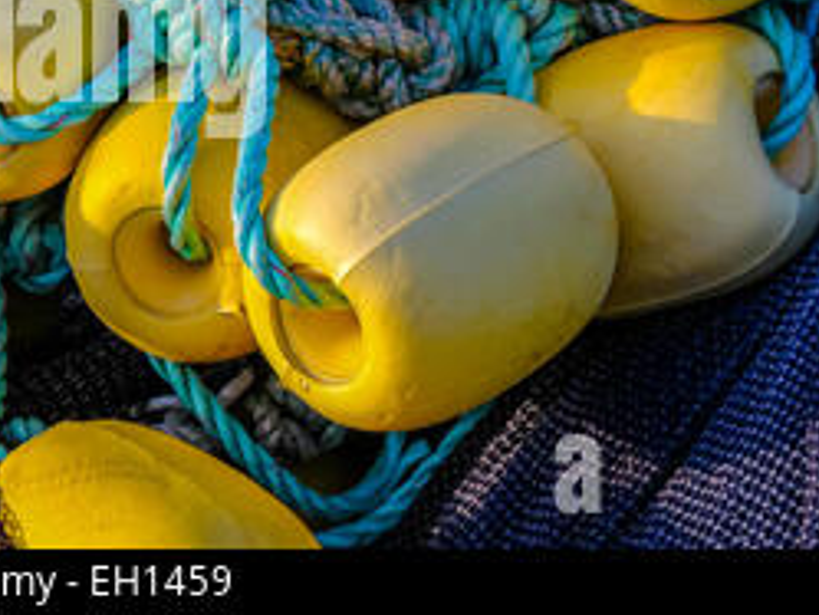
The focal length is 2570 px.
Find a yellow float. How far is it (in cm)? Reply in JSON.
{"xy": [435, 261], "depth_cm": 83.3}
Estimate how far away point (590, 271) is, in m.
0.851
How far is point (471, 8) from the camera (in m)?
0.939
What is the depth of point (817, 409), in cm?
84.8
